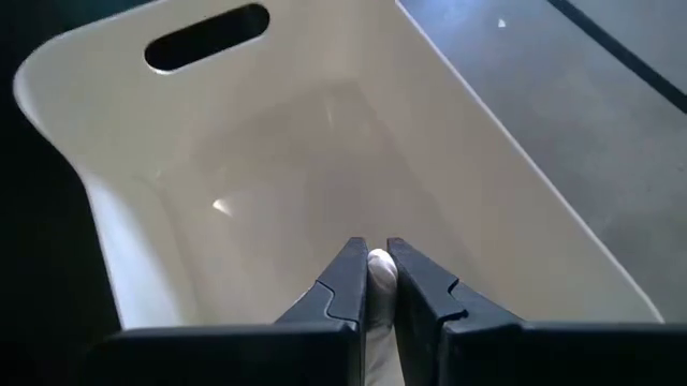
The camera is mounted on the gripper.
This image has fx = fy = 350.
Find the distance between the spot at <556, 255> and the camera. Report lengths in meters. It's roughly 0.111 meters from the lens.
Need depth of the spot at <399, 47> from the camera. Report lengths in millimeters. Looks like 143 millimeters.
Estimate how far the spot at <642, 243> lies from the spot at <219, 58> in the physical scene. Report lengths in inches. About 9.2 inches, straight-line.
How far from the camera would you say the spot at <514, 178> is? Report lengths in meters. Estimated at 0.114 meters.
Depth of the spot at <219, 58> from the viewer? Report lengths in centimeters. I'd estimate 16.9 centimeters.
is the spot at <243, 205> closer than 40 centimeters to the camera Yes
